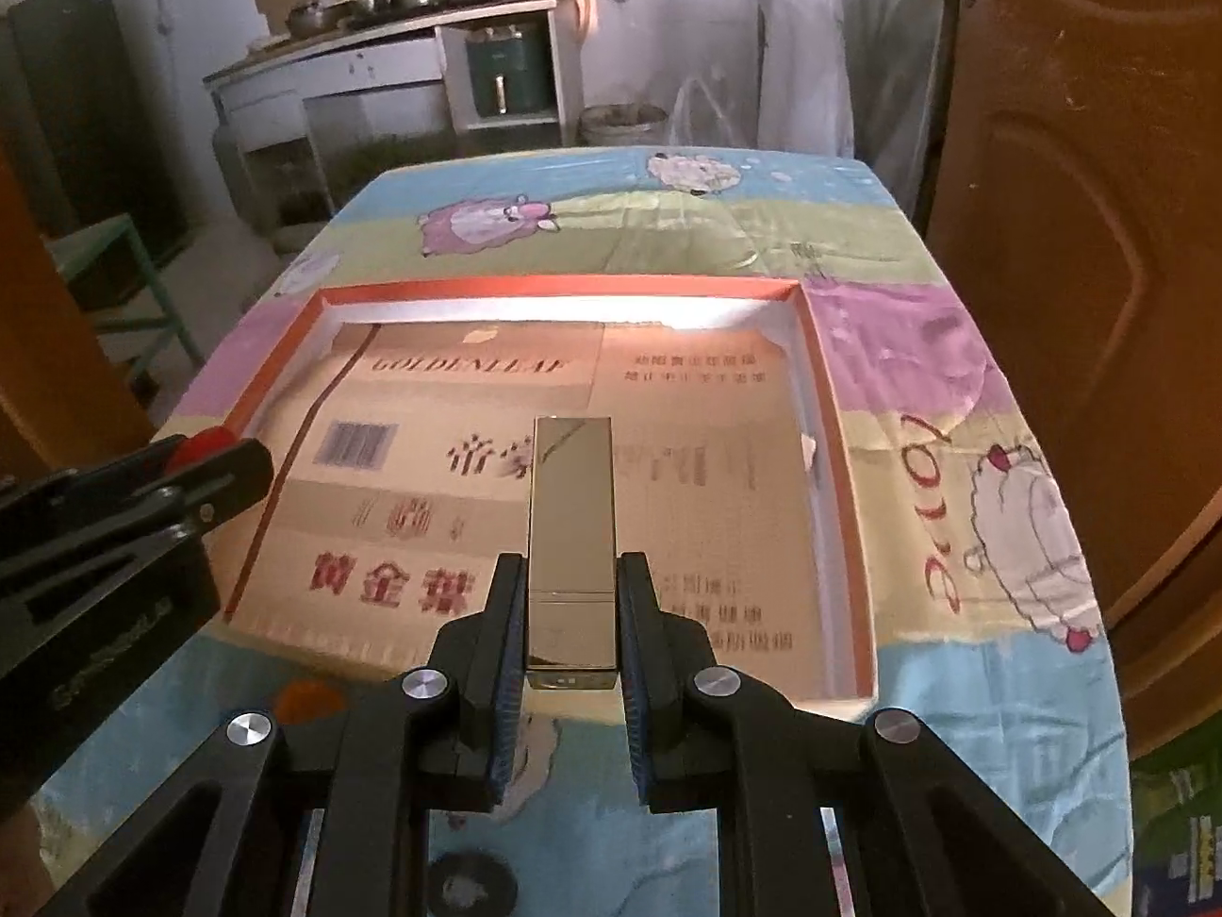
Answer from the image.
> Determine the physical width of the shiny gold rectangular block located at [573, 520]. Give it in centimeters.
1.8 cm
> Depth of the dark round lid located at [474, 892] from the viewer? Give it in centimeters.
13.4 cm
> Judging from the image, how far is the box located at [833, 454] from the shiny gold rectangular block located at [573, 520]? Give it in centimeters.
15.4 cm
